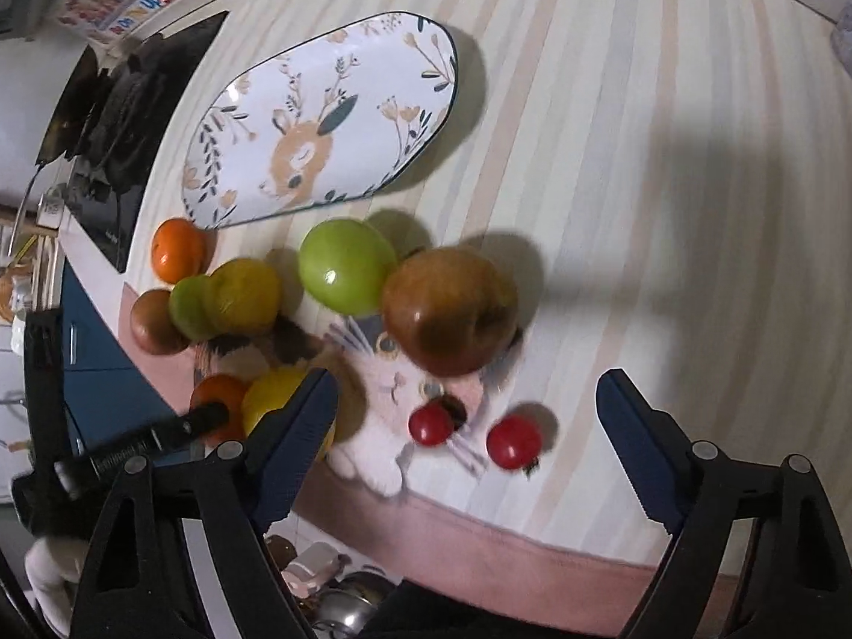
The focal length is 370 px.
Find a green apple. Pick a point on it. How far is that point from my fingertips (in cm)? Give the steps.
Where the fingertips would meet: at (469, 375), depth ≈ 12.9 cm
Green apple: at (346, 261), depth ≈ 18.7 cm
Forward = object depth − fingertip depth = 18.7 − 12.9 = 5.8 cm
Right of the fingertips ≈ -6.3 cm
Down from the fingertips ≈ -4.2 cm
Total distance = √(forward² + right² + down²) = √(5.8² + (-6.3)² + (-4.2)²) = 9.5 cm
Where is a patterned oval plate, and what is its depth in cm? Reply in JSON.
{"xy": [323, 123], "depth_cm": 25.5}
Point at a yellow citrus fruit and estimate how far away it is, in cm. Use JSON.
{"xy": [242, 296], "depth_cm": 20.9}
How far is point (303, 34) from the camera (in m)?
0.29
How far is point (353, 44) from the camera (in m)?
0.25
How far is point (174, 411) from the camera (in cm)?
28.6
